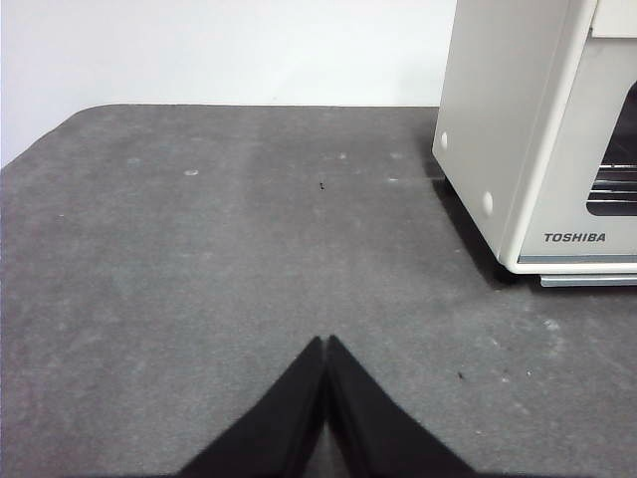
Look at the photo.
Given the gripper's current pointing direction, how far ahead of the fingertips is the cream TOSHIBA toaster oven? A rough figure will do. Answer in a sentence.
The forward offset of the cream TOSHIBA toaster oven from the gripper's fingertips along the tool axis is 16 cm.

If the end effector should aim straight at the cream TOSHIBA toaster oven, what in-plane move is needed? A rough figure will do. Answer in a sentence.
To line the gripper up with the cream TOSHIBA toaster oven, it should move 12 cm right and 3 cm up.

